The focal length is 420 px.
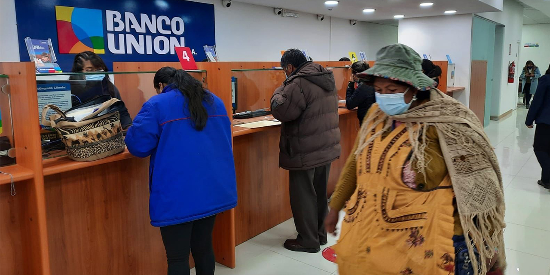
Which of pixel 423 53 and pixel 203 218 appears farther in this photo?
pixel 423 53

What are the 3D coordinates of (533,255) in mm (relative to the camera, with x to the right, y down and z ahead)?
(1954, 895, 3172)

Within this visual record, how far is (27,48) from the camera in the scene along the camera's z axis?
4.50 metres

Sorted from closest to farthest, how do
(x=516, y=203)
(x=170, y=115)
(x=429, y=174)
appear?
(x=429, y=174) < (x=170, y=115) < (x=516, y=203)

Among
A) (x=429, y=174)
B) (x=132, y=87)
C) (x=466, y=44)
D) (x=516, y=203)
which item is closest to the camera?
(x=429, y=174)

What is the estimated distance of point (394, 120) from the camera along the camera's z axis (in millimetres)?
1623

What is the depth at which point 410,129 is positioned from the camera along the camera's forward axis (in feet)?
4.98

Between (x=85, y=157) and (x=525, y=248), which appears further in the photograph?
(x=525, y=248)

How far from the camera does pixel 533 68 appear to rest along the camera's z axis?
12633 millimetres

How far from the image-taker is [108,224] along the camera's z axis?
2445 millimetres

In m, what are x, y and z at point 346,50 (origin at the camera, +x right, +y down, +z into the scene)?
(1.79, -2.17, 10.43)

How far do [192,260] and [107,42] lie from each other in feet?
11.7

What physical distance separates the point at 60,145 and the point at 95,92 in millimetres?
478

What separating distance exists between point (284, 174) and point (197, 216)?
177cm

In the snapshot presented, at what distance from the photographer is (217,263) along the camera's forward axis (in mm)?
3074

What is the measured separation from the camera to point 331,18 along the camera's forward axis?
31.6 feet

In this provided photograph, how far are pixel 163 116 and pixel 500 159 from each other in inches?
227

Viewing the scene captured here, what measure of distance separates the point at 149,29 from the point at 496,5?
20.1 ft

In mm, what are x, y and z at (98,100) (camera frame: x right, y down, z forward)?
(-944, -197, 2244)

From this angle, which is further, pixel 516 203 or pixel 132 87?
pixel 516 203

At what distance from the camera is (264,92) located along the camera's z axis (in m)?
4.09

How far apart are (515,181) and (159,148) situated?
4.67 metres

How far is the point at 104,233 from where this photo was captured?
2434 mm
